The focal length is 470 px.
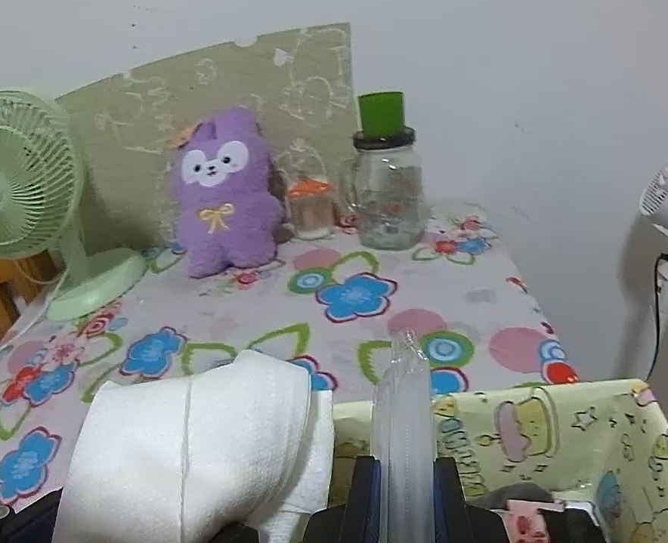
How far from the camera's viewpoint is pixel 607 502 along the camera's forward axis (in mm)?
199

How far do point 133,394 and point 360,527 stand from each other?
0.077 m

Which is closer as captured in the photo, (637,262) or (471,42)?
(471,42)

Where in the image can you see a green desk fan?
(13, 186)

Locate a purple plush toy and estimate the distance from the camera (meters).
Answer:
(225, 192), 0.570 meters

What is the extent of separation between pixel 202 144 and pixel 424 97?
0.308 meters

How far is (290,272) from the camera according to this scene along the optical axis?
562 mm

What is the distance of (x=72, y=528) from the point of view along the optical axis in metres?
0.092

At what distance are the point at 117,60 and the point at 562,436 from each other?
2.353 ft

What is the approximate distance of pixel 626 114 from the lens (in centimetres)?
60.0

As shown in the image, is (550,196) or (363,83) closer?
(363,83)

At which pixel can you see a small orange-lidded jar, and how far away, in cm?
(309, 208), 61.6 cm

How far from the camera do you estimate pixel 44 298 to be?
0.649 metres

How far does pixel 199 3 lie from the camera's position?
56.1 centimetres

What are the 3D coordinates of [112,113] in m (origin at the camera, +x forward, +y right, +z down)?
(0.633, -0.343, -0.253)

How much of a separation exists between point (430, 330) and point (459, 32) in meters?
0.430

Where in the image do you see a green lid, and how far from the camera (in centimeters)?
[382,113], 50.5 centimeters

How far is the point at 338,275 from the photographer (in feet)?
1.760

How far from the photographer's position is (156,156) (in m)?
0.668

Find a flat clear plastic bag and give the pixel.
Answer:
[403,517]

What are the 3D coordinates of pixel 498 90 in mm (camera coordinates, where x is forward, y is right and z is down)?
(608, 223, -270)
